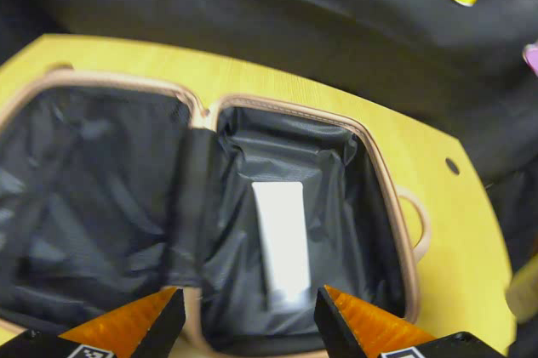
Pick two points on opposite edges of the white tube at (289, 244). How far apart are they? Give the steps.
Actual size: about 4.7 cm
Edge pixels: (262, 247), (307, 243)
Size in the image = sqrt((307 - 262)^2 + (247 - 243)^2) = 45 px
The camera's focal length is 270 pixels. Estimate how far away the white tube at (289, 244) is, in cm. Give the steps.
Distance = focal length * actual size / size in the image = 270 * 4.7 / 45 = 28.2 cm
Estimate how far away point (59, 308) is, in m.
0.138
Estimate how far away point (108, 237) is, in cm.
18.9
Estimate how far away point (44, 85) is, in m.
0.221
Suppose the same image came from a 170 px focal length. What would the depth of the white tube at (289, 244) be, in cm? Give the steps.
Distance = focal length * actual size / size in the image = 170 * 4.7 / 45 = 17.8 cm
